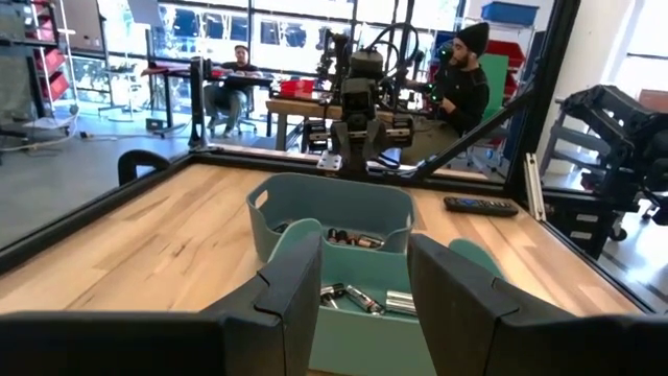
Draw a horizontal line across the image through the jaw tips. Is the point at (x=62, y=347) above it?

No

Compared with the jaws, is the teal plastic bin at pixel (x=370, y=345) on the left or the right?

Right

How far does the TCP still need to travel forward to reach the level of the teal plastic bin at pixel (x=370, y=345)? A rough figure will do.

0.11 m

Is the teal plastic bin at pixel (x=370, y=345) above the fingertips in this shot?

No

